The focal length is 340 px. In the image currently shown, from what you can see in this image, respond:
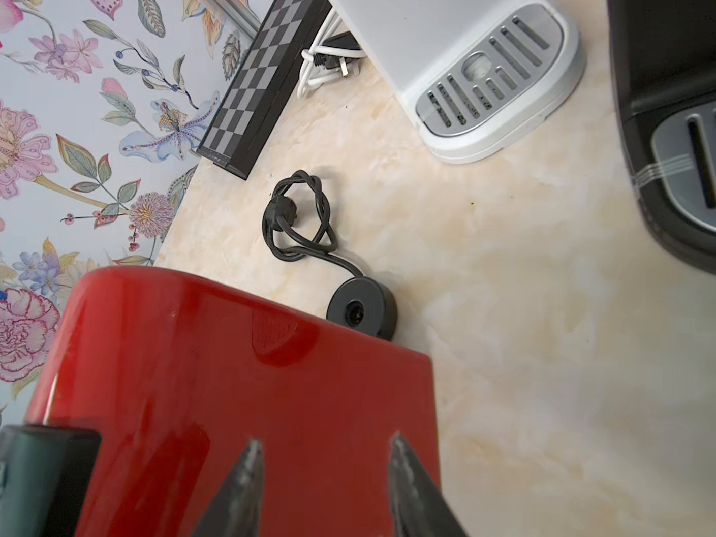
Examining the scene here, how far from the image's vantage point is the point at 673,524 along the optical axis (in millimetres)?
157

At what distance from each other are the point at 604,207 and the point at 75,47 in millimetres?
801

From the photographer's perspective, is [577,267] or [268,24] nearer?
[577,267]

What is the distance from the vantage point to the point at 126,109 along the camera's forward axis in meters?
0.628

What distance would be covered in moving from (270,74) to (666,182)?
47.7 centimetres

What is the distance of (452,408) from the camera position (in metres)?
0.222

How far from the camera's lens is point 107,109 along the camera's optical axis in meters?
0.606

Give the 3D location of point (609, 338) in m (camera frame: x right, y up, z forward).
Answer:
(0.128, -0.034, 0.189)

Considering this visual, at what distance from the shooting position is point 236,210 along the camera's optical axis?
499 mm

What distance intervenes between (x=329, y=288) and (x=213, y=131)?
0.413 meters

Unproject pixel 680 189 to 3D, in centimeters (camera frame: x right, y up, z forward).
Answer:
(14.7, 3.4, 17.2)

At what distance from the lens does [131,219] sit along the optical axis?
66.5cm

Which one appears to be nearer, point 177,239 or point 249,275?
point 249,275

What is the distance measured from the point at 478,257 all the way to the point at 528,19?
164 millimetres

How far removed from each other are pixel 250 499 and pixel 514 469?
0.552 feet

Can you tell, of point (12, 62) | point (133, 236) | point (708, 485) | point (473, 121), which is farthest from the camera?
point (133, 236)

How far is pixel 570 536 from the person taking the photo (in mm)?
172

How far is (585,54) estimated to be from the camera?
9.79 inches

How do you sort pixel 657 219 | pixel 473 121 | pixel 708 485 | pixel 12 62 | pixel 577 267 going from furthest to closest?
1. pixel 12 62
2. pixel 473 121
3. pixel 577 267
4. pixel 657 219
5. pixel 708 485

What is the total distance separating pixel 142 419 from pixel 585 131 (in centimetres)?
27.5

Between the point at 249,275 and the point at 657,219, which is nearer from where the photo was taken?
the point at 657,219

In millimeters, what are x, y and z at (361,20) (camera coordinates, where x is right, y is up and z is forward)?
(1, 174, 257)

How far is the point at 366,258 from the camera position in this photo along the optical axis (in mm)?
306
